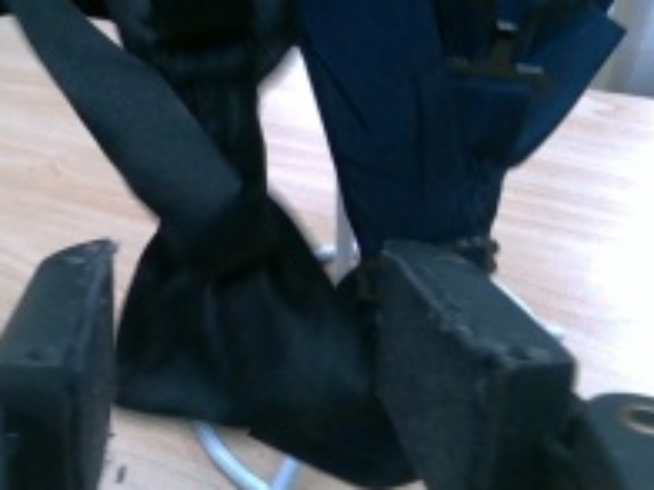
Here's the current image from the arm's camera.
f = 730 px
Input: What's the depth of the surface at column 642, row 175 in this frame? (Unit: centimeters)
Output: roughly 37.1cm
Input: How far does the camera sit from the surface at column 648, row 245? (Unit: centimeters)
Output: roughly 33.0cm
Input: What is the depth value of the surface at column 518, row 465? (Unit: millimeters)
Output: roughly 80mm
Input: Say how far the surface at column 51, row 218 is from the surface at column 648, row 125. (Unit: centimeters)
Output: roughly 30.8cm
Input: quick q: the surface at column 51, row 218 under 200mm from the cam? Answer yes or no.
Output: no
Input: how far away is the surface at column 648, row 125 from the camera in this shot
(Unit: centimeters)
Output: roughly 40.7cm
